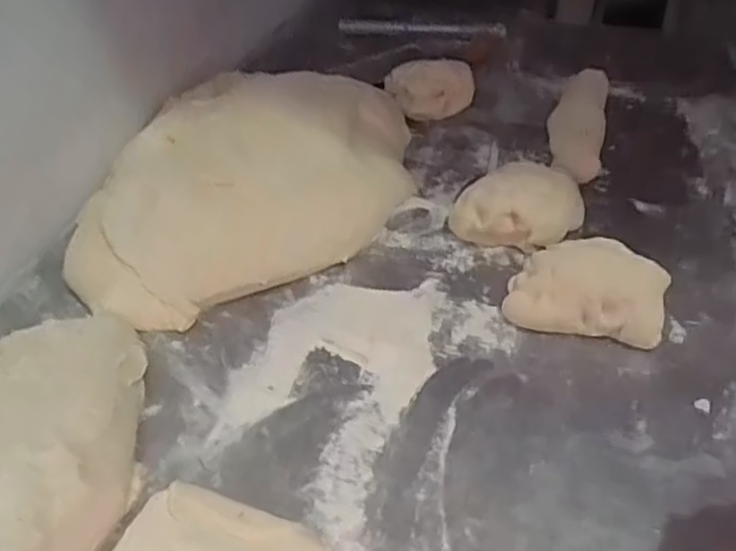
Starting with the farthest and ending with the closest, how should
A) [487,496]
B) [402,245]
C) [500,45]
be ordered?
[500,45] > [402,245] > [487,496]

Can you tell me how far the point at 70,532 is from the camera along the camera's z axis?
470 mm

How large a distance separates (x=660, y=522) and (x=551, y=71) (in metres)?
0.749

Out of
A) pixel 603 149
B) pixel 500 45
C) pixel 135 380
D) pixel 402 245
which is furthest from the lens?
pixel 500 45

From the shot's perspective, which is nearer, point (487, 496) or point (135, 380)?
point (487, 496)

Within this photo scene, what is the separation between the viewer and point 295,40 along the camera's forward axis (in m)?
1.143

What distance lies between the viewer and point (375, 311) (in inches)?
26.40

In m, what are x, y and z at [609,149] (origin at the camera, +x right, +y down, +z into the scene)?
(0.315, -0.164, 0.848)

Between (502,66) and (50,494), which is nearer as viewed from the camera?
(50,494)

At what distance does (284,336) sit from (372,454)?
15.8 cm

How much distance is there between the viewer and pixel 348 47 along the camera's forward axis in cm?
111.7

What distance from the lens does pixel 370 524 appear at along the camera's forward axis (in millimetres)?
510

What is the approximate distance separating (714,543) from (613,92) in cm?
67.2

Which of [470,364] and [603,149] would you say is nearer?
[470,364]

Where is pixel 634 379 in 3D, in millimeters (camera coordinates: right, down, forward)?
(246, 96, 599)

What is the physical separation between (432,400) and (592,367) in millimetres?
158

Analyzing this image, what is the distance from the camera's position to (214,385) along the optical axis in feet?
2.019

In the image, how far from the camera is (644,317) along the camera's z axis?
0.623 meters

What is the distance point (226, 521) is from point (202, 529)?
0.73 inches

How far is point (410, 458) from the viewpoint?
1.815 ft

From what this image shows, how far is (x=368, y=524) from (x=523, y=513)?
0.124 meters

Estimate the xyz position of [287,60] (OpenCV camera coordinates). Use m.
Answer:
(-0.135, -0.363, 1.096)

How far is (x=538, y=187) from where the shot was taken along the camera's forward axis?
703mm
